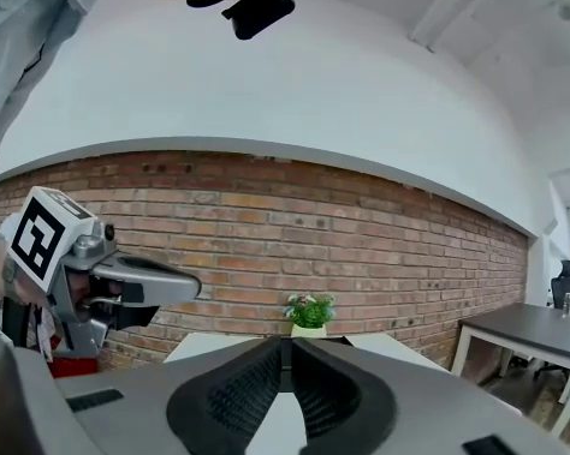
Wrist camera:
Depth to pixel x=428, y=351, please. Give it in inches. approximately 27.0in
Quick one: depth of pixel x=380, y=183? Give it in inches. approximately 30.2in
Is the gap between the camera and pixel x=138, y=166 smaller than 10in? no
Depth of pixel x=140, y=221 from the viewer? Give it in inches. approximately 23.9in
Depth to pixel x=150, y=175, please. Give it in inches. approximately 25.1in
